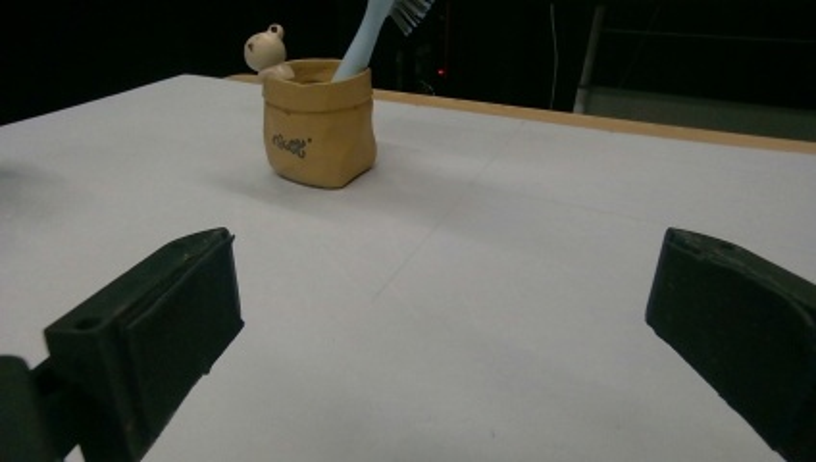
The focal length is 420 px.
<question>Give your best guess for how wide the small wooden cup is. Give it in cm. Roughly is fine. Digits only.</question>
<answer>8</answer>
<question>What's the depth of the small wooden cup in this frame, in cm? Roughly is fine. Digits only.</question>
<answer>28</answer>
